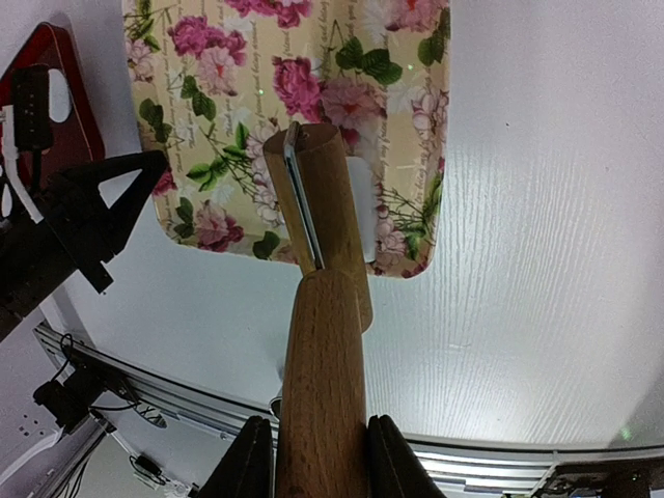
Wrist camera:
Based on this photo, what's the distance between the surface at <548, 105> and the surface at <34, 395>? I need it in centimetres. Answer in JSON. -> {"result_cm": 70.9}
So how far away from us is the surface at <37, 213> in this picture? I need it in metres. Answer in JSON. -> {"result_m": 0.167}
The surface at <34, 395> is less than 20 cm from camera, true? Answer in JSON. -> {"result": false}
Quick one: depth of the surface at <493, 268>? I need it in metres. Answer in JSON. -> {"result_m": 0.210}
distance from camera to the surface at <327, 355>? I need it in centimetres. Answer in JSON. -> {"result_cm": 10.1}
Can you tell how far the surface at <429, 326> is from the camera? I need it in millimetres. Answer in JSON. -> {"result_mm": 250}
